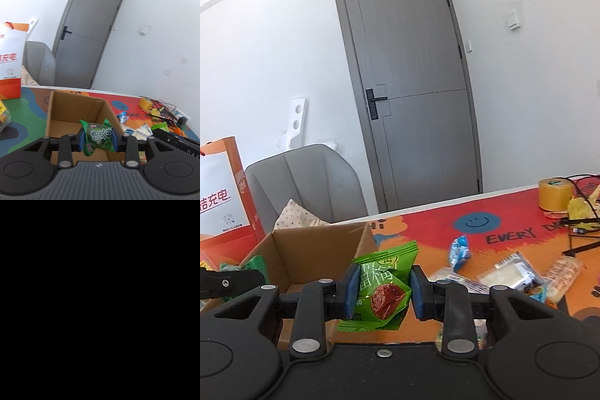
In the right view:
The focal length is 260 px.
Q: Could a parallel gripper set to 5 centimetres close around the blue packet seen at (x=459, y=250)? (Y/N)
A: Y
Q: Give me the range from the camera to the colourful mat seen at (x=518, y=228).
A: approximately 44.1 centimetres
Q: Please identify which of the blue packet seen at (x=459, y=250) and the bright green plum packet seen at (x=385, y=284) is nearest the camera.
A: the bright green plum packet
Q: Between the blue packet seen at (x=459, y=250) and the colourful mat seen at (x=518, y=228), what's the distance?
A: approximately 15.8 centimetres
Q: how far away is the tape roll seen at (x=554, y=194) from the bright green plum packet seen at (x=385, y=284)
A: approximately 47.5 centimetres
